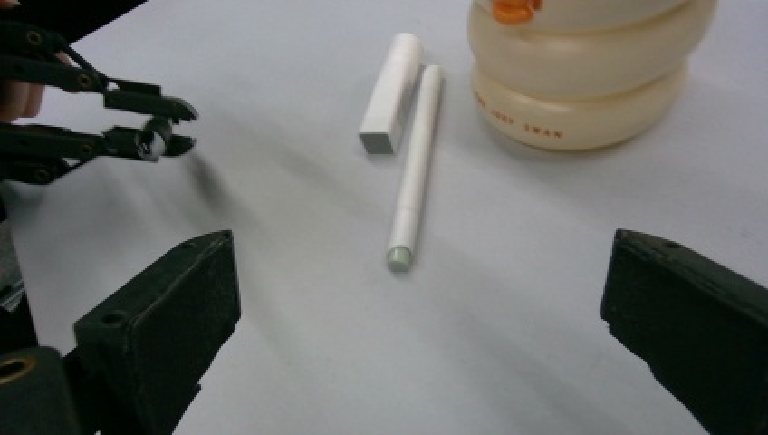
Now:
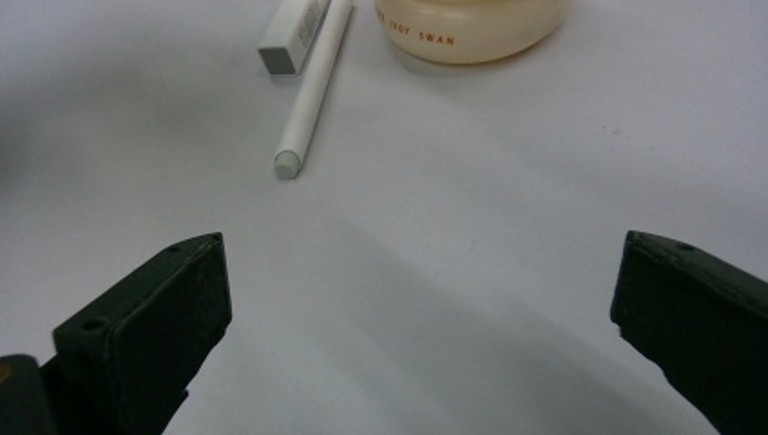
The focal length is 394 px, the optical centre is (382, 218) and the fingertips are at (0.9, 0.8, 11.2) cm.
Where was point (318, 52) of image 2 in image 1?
[417, 136]
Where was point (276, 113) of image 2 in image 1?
[378, 196]
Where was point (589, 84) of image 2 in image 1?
[707, 176]
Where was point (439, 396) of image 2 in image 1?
out of view
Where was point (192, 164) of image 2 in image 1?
[303, 248]
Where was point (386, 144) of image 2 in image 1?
[495, 237]
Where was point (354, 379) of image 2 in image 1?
out of view
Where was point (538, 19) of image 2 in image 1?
[648, 109]
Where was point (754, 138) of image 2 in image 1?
out of view
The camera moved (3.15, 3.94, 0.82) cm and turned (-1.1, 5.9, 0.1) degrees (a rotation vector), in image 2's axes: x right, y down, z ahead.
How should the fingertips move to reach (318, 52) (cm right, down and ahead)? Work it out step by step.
In image 1: (417, 136)
Lens distortion: small
Corrected for the turn = (417, 136) rotated by (1.1, -5.9, -0.1) degrees = (376, 128)
Parallax in y = 128 − 52 = 76 px
Pixels from centre = 128 − 218 = -90 px
Depth = (focal length × move down − pixels from centre × move ahead) / parallax = (394 × 3.94 − (-90) × 0.82) / 76 = (1552.36 − (-73.8)) / 76 = 1626.16 / 76 = 21.4 cm
Right of the camera = (x − centre x) × depth / focal length = (318 − 382) × 21.4 / 394 = -3.5 cm
Down from the camera = (y − centre y) × depth / focal length = (52 − 218) × 21.4 / 394 = -9.0 cm
From the fingertips = (right, down, depth) − fingertips = (-3.5, -9.0, 21.4) − (0.9, 0.8, 11.2) = (-4.4, -9.8, 10.2) cm
Would closing now pinch that exact spot? no
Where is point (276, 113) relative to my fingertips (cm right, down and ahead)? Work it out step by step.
In image 1: (378, 196)
Lens distortion: small
Corrected for the turn = (378, 196) rotated by (1.1, -5.9, -0.1) degrees = (337, 188)
Parallax in y = 188 − 113 = 75 px
Pixels from centre = 188 − 218 = -30 px
Depth = (focal length × move down − pixels from centre × move ahead) / parallax = (394 × 3.94 − (-30) × 0.82) / 75 = (1552.36 − (-24.6)) / 75 = 1576.96 / 75 = 21.0 cm
Right of the camera = (x − centre x) × depth / focal length = (276 − 382) × 21.0 / 394 = -5.6 cm
Down from the camera = (y − centre y) × depth / focal length = (113 − 218) × 21.0 / 394 = -5.6 cm
From the fingertips = (right, down, depth) − fingertips = (-5.6, -5.6, 21.0) − (0.9, 0.8, 11.2) = (-6.5, -6.4, 9.8) cm
Would closing now pinch that exact spot? no
